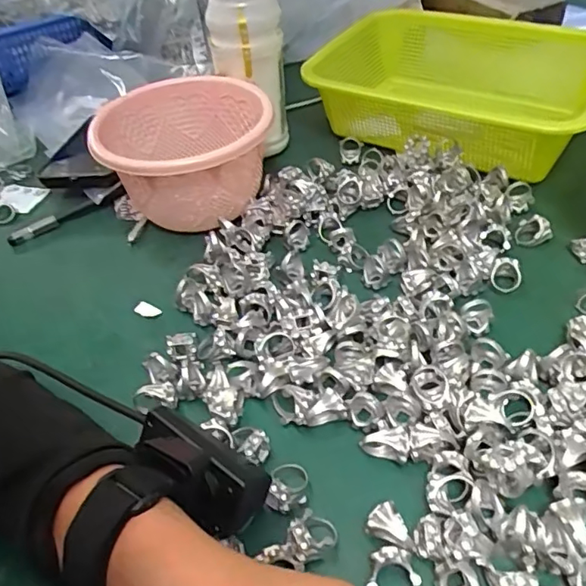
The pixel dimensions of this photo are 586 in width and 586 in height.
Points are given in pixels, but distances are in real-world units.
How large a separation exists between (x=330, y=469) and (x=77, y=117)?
0.514 meters

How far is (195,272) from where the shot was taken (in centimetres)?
41.1

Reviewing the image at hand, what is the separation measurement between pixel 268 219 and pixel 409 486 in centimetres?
24.1

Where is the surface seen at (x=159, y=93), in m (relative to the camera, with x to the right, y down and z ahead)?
(-0.118, -0.176, 0.485)

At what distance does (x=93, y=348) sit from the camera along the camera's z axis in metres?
0.396

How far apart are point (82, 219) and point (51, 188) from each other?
0.162 ft

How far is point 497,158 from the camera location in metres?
0.483

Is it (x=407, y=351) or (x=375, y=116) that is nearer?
(x=407, y=351)

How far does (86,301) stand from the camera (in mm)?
437

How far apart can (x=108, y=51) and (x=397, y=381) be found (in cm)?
51.7

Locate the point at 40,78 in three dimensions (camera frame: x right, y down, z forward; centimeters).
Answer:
(-30.8, -26.2, 66.9)

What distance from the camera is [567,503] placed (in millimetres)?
268

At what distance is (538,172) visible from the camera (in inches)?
18.75

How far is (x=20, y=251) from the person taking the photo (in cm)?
48.1

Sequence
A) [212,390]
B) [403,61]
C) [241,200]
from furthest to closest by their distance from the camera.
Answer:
1. [403,61]
2. [241,200]
3. [212,390]

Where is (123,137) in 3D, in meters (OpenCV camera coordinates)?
(-0.152, -0.140, 0.492)

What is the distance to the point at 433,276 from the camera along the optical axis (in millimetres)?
391

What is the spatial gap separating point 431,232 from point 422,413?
0.586ft

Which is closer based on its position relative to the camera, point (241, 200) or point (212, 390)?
point (212, 390)

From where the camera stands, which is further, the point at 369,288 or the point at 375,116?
the point at 375,116

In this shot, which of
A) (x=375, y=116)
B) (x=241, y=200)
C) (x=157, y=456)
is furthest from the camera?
(x=375, y=116)

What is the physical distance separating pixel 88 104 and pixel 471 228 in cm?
46.5

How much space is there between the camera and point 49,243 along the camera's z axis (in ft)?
1.599
